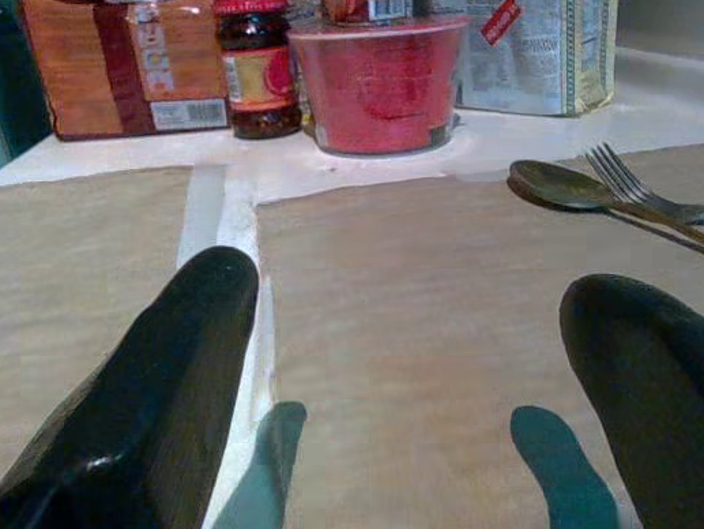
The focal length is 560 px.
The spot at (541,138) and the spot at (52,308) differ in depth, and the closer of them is the spot at (52,308).
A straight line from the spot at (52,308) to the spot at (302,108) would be 28.8 centimeters long.
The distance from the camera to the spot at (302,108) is 46.2 centimeters.
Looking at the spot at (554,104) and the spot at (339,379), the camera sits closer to the spot at (339,379).
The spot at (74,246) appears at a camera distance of 28.6 centimeters.
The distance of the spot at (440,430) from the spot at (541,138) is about 30.3 centimeters.
